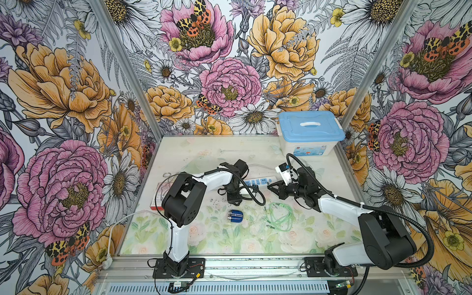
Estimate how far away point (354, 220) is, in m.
0.51
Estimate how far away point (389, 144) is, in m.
0.85
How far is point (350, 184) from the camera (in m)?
1.03
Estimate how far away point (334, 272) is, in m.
0.69
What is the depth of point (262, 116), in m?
1.18
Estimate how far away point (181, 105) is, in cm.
110.5
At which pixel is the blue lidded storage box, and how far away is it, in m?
(301, 133), 1.016 m
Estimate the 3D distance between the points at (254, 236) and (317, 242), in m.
0.28
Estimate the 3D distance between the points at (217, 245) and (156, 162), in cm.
60.9
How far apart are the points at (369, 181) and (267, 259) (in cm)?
66.8
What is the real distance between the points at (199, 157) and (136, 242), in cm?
52.0
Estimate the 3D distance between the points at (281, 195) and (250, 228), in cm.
22.8
